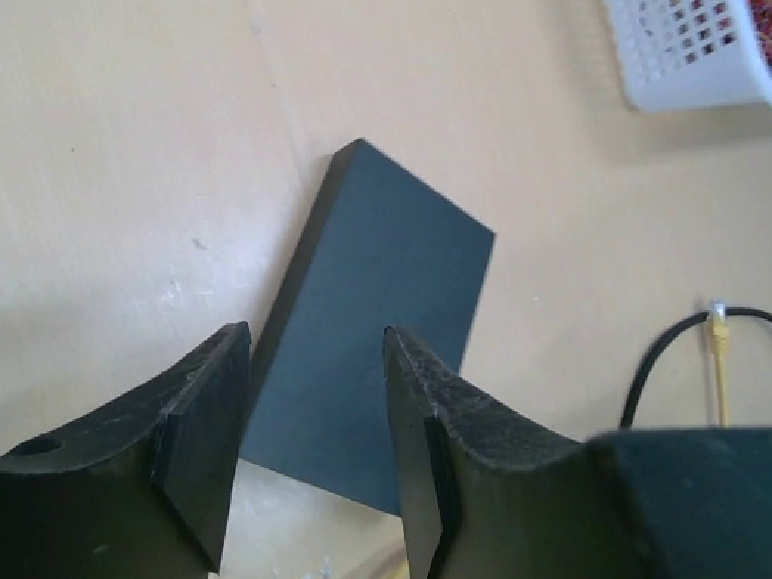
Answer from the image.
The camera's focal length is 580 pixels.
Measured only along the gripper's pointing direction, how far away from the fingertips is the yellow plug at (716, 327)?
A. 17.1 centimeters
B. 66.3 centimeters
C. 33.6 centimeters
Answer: A
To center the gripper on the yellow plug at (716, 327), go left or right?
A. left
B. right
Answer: B
